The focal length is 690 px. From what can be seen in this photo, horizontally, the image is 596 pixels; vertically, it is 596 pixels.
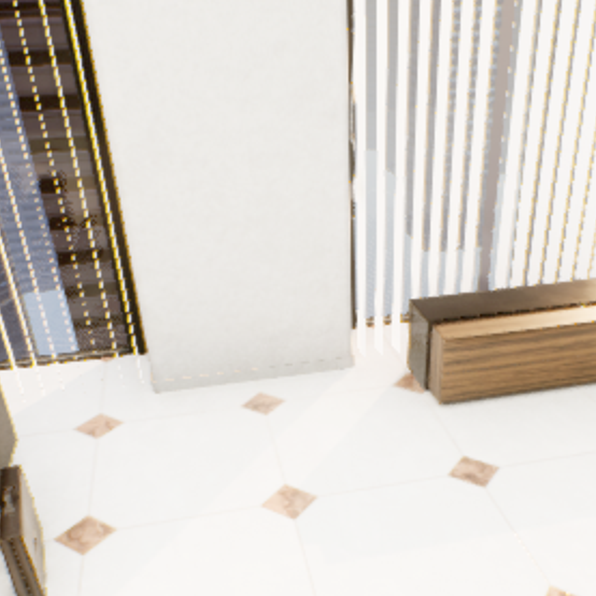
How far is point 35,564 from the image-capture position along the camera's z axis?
2.10 metres

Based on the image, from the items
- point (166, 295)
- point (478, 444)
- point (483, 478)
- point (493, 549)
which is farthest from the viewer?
point (166, 295)

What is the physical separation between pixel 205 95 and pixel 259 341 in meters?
1.12

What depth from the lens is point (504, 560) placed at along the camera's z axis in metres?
2.19

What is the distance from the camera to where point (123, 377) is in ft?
11.6

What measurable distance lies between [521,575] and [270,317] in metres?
1.71

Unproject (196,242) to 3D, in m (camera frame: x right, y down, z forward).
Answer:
(-0.44, -0.22, 3.17)

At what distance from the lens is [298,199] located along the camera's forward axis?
3.18 m

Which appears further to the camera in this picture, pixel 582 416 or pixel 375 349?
pixel 375 349

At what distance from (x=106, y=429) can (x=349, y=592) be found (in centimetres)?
148

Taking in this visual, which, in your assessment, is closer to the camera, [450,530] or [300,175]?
[450,530]

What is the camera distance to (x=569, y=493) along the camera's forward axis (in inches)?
98.0

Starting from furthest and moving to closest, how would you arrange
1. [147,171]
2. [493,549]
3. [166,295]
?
[166,295] > [147,171] > [493,549]

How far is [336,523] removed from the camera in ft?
7.91

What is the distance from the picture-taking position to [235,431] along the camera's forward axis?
3026 millimetres

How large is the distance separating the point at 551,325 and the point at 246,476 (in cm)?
152

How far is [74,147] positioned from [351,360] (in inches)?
2287

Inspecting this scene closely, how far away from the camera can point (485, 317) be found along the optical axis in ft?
10.4

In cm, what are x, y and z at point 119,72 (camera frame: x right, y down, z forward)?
(-68, -84, 288)

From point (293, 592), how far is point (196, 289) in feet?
5.11

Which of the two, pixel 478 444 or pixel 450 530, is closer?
pixel 450 530

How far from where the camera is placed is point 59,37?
54925mm

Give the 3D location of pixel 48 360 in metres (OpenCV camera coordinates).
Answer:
(-1.32, 0.36, 3.76)
